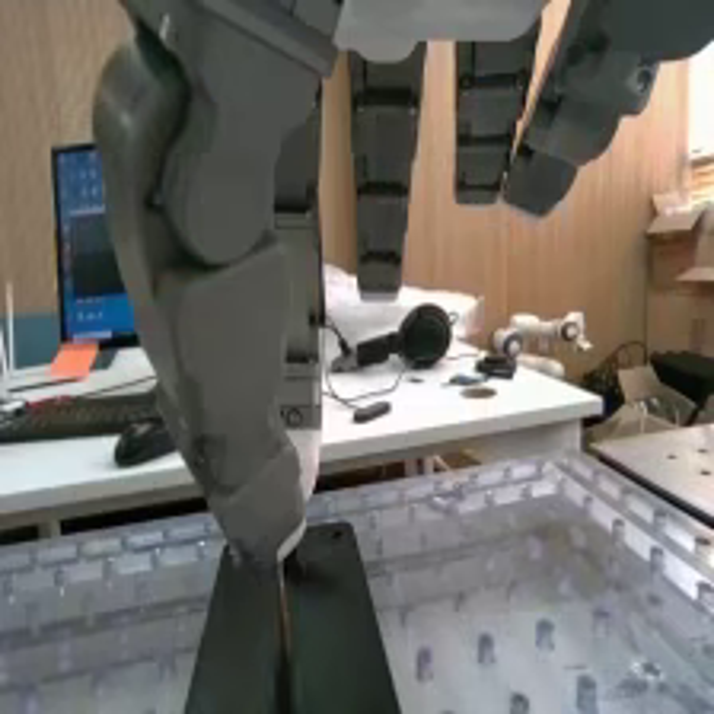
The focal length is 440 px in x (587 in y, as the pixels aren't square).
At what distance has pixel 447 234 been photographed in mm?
2537

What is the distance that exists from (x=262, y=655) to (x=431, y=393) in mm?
603

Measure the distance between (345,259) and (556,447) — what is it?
2068 millimetres

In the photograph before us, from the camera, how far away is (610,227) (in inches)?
108.85

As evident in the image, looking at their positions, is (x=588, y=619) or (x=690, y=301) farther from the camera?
(x=690, y=301)

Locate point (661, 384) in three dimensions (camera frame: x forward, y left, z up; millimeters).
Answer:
(2167, -1499, -109)

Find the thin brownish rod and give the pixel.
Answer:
(285, 619)

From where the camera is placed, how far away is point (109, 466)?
1.871 ft

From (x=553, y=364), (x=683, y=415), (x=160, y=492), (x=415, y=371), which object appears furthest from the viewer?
(x=553, y=364)

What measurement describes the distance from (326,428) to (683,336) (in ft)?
9.36

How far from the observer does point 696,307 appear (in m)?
2.57

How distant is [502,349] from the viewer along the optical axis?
239.7 centimetres

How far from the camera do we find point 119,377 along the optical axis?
3.524 feet

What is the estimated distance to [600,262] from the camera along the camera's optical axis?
278.1 cm

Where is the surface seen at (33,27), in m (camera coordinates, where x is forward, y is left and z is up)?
(2.243, 1.693, 1.276)

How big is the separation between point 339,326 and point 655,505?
779 mm

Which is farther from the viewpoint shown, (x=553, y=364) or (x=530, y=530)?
(x=553, y=364)

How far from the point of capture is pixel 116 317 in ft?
2.94
